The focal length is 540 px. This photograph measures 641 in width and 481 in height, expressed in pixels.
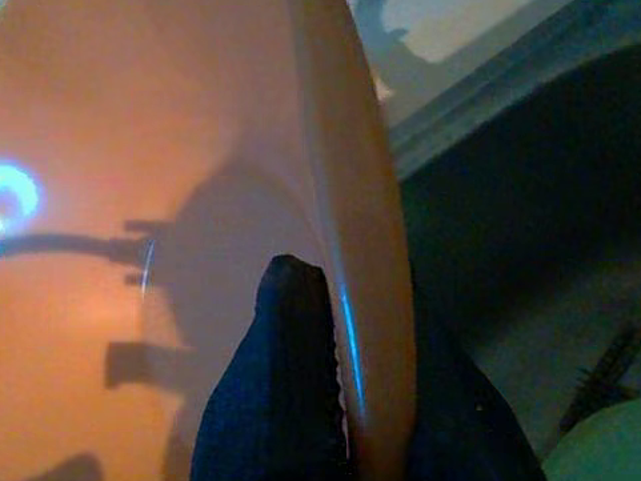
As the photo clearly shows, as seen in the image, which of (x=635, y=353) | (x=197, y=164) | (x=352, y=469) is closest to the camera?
(x=352, y=469)

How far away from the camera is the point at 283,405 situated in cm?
6.1

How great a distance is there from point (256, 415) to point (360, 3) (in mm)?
437

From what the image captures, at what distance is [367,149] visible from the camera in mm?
69

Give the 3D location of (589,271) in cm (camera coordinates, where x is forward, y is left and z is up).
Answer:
(35.2, -17.8, -2.0)

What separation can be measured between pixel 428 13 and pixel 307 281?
35.7 centimetres

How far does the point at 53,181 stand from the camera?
0.629 ft

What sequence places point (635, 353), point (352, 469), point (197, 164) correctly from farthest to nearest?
point (635, 353) > point (197, 164) > point (352, 469)

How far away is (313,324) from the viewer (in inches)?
2.82

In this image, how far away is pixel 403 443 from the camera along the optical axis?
6.3 cm

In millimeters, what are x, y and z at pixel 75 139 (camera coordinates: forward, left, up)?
(187, 88, 37)

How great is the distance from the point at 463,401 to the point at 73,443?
15.5cm

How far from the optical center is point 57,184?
0.192 m

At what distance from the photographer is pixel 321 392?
64 millimetres

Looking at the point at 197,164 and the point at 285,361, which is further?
the point at 197,164

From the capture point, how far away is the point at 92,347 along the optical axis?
18.6cm

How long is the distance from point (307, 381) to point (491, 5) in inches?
14.11

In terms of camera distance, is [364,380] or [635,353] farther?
[635,353]

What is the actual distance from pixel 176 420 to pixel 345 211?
5.12 inches

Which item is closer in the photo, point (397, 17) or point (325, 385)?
point (325, 385)

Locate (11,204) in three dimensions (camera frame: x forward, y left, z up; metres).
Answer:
(0.194, 0.116, 0.014)

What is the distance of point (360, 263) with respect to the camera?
0.213ft

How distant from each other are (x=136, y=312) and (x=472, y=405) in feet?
0.496
